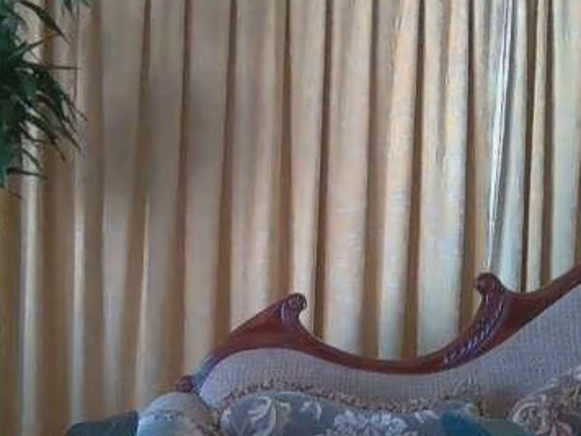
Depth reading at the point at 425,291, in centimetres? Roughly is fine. around 240 cm
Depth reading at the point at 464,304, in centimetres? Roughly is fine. around 237 cm
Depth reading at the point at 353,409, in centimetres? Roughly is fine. around 163 cm
